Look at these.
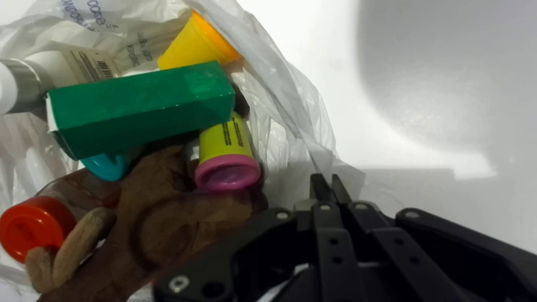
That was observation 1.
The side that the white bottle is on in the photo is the left.
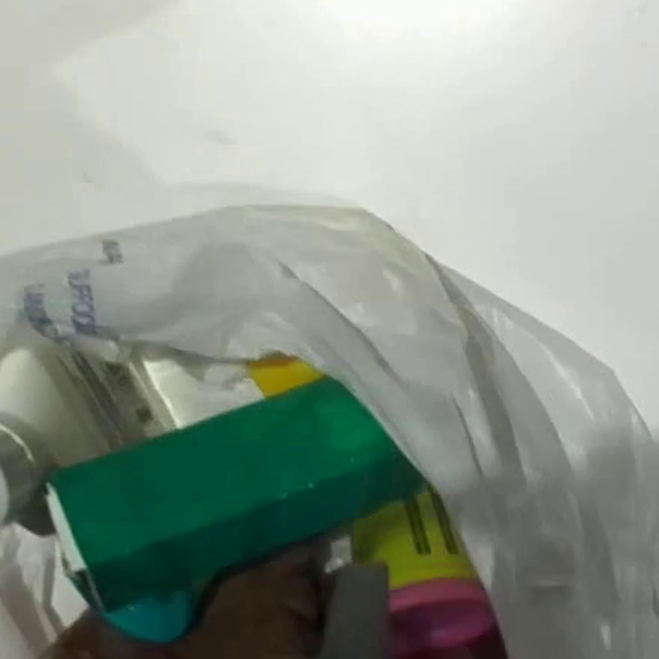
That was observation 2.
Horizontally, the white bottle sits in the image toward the left.
